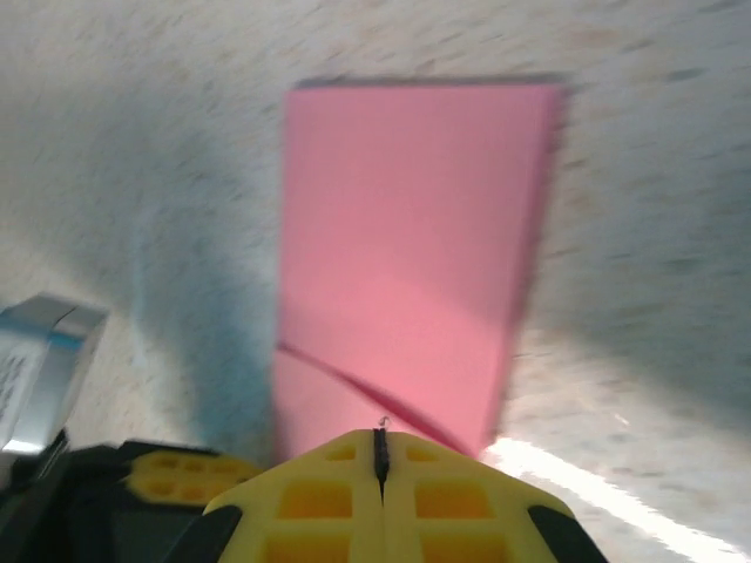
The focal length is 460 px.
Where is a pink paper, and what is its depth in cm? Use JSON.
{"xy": [413, 184], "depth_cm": 13.8}
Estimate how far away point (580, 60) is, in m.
0.10
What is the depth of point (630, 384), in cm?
10.7
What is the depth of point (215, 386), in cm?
22.4
